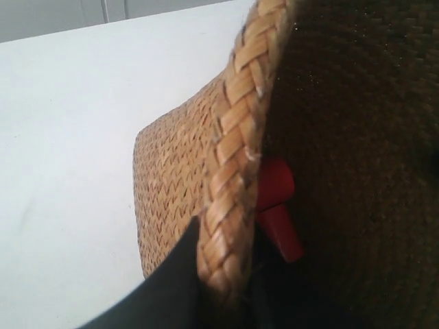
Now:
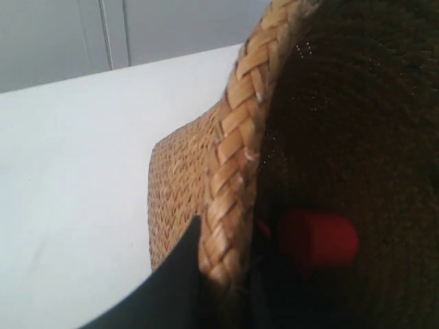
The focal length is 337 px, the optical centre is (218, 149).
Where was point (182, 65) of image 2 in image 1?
[183, 18]
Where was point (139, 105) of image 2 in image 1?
[137, 61]
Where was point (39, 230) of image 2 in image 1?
[28, 190]
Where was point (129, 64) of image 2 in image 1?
[126, 16]
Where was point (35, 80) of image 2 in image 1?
[23, 32]
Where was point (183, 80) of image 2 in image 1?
[185, 34]
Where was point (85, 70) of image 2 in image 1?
[78, 23]
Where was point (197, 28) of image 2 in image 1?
out of view
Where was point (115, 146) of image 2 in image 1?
[111, 103]
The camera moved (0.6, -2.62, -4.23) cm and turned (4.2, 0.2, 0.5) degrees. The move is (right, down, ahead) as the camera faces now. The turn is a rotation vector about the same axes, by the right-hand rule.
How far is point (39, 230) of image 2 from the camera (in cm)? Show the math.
Match in image 1: (28, 190)
Lens distortion: small
Corrected for the turn = (28, 190) rotated by (-4.2, -0.2, -0.5) degrees = (25, 217)
Disparity in x = 25 - 39 = -14 px
Pixels from centre = 25 - 218 = -193 px
Depth = (focal length · move right - pixels from centre · move ahead) / disparity = (337 · 0.6 - (-193) · (-4.23)) / (-14) = (202.2 - 816.39) / (-14) = -614.19 / (-14) = 43.9 cm
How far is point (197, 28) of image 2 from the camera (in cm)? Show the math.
Match in image 1: out of view, so can't triangulate
Estimated depth ≈ 77.1 cm
